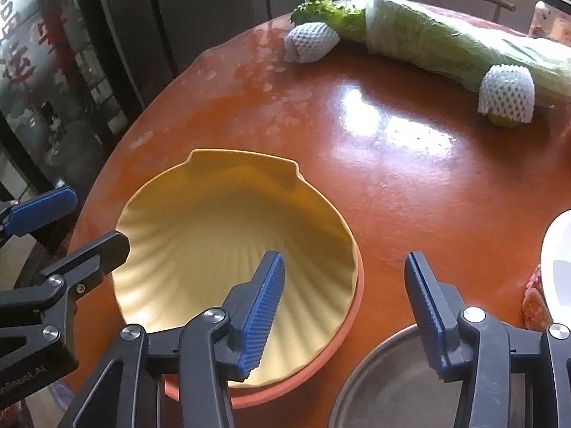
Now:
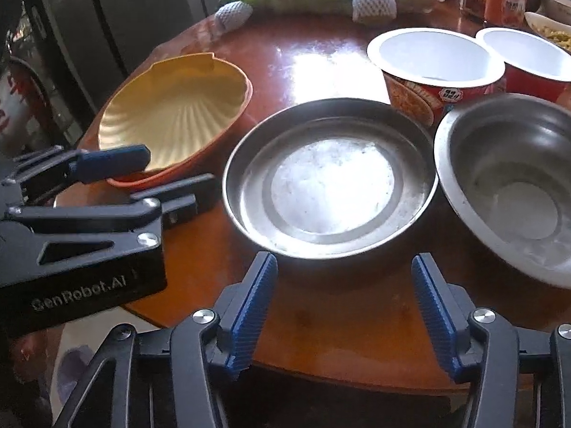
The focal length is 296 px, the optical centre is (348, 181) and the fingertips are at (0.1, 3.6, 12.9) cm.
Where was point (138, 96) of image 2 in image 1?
[170, 203]
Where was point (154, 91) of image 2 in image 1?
[195, 194]
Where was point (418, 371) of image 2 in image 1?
out of view
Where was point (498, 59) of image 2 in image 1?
out of view
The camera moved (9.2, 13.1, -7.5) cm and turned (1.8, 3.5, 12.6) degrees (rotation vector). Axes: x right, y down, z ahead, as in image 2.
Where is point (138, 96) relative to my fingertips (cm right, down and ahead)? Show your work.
Same point in image 1: (170, 203)
Lens distortion: too large to triangulate
Depth: about 23.6 cm
Right of the camera: about -21.3 cm
Down from the camera: about -8.6 cm
Offset = (right, down, depth) - fingertips = (-21.3, -8.6, 23.6) - (0.1, 3.6, 12.9) = (-21.4, -12.2, 10.7) cm
Between the fingers? no
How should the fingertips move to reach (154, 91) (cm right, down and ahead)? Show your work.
Same point in image 1: (195, 194)
Lens distortion: too large to triangulate
Depth: about 24.6 cm
Right of the camera: about -19.9 cm
Down from the camera: about -9.3 cm
Offset = (right, down, depth) - fingertips = (-19.9, -9.3, 24.6) - (0.1, 3.6, 12.9) = (-20.0, -12.9, 11.7) cm
Between the fingers? no
